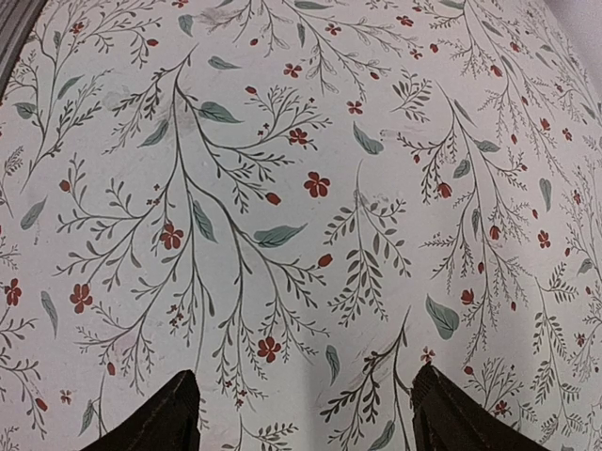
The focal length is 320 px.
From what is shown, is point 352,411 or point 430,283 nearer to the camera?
point 352,411

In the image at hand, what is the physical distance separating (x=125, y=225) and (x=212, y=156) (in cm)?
7.1

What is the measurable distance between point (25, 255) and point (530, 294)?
0.376 meters

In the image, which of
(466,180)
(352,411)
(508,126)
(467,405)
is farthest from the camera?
(508,126)

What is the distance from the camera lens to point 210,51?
0.711 ft

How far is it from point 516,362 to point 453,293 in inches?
3.35

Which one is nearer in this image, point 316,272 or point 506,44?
point 316,272

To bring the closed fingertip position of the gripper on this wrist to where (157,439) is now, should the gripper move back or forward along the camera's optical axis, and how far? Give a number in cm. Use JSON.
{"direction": "back", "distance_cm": 3.0}

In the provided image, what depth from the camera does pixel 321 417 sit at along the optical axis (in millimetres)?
169

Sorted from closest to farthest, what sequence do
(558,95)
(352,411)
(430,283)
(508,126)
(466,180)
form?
(352,411) → (430,283) → (466,180) → (508,126) → (558,95)

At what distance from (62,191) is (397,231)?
0.230 meters

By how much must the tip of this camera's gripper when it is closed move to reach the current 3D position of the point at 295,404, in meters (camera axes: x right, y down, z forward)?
(-0.005, 0.055, 0.076)

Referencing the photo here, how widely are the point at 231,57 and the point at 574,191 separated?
1.107ft

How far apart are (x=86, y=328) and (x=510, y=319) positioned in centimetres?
29.3

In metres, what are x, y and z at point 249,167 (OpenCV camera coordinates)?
(-0.033, -0.035, 0.199)

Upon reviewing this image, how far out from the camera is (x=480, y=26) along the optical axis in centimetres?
27.3

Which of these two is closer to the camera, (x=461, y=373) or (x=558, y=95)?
(x=461, y=373)

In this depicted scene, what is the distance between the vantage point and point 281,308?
182mm

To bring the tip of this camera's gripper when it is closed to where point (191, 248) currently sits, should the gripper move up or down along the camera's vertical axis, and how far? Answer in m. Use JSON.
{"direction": "up", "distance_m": 0.038}

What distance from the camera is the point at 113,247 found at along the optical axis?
17.6 cm

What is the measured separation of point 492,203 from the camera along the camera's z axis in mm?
218

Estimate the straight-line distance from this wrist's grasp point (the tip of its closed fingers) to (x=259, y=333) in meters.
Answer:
0.088

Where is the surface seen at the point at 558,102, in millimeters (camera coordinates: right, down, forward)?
(291, -137, 266)

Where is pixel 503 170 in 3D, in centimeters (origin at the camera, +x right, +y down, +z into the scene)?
(16.7, -4.4, 22.8)

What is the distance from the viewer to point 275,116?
0.210 m

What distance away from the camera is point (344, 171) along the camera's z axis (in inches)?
8.14

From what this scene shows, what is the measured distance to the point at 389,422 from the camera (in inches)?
6.79
